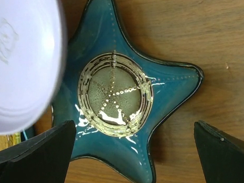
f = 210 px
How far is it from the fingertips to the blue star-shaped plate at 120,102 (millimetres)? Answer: Around 108 mm.
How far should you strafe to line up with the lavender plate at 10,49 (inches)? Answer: 5.0 in left.
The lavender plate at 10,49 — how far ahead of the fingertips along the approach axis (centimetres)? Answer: Around 9.3 cm.
